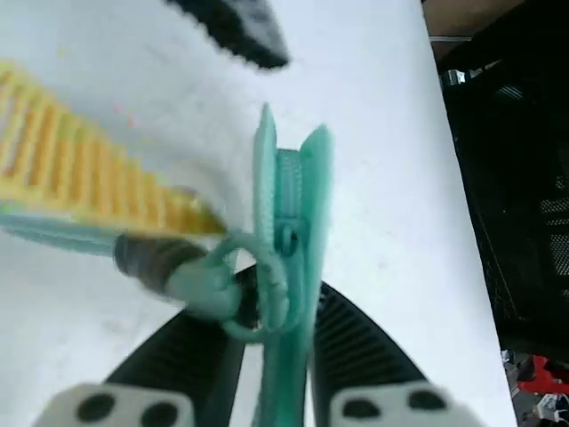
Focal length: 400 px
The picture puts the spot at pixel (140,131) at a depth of 0.281 m.
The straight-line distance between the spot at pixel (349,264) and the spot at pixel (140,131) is 0.212 m.
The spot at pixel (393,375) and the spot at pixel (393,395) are 0.008 m apart.
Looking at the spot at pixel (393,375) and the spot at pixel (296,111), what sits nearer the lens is the spot at pixel (393,375).
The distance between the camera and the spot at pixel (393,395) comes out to 0.081 m.
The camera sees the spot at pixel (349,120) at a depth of 0.396 m.
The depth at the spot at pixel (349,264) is 0.372 m.
